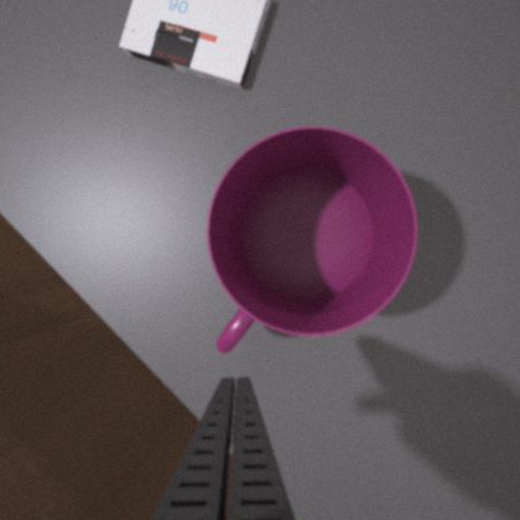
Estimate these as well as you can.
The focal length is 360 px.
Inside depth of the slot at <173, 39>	3 millimetres
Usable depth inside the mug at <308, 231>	83 millimetres
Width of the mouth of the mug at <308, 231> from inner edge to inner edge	90 millimetres
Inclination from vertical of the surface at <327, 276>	90 degrees
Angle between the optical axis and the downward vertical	7 degrees
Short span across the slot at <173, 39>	6 millimetres
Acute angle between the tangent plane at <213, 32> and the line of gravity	90 degrees
